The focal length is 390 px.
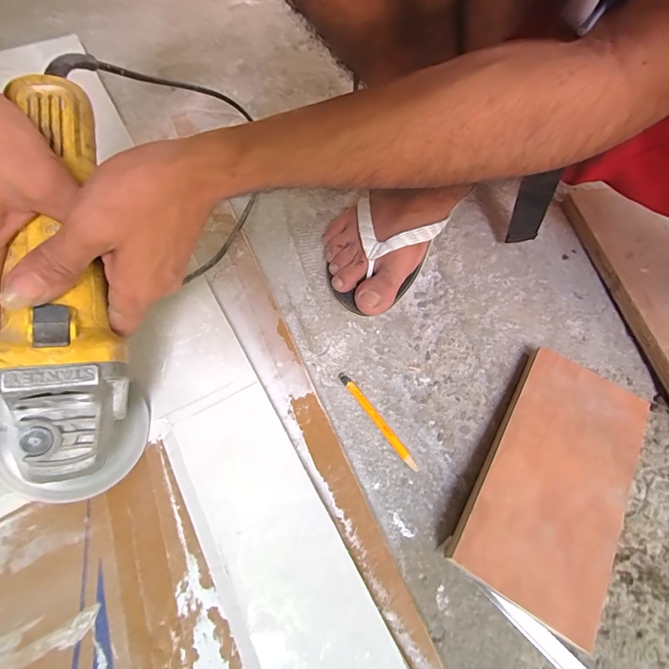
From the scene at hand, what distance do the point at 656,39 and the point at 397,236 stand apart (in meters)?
0.223

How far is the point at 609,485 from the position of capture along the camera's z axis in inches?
11.86

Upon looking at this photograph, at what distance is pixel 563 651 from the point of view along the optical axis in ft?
0.882

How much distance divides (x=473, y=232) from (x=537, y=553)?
320mm

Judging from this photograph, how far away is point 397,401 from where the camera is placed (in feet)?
1.188

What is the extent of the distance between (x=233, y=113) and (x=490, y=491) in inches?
23.28

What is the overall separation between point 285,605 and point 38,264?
26.1 cm

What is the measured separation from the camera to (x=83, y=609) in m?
0.269

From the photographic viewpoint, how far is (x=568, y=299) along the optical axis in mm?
413

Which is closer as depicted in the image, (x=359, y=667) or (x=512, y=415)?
(x=359, y=667)

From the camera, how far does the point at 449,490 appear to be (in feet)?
1.070

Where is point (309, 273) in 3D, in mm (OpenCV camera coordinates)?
(-28, -67, 435)

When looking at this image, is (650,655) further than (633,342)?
No

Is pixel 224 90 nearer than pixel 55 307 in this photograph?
No

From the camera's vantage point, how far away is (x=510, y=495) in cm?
29.6

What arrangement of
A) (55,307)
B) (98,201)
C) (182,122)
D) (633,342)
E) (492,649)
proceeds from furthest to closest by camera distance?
(182,122), (633,342), (492,649), (55,307), (98,201)

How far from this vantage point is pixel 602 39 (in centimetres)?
20.0

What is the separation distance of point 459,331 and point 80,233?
0.318 m

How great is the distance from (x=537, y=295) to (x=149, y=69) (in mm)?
683

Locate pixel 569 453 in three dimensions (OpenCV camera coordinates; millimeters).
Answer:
(186, 94, 312)

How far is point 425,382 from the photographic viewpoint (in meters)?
0.369

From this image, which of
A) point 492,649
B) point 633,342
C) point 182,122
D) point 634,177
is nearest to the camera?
point 492,649

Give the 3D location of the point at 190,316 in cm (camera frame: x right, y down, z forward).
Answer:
(-13.7, -1.7, 37.4)
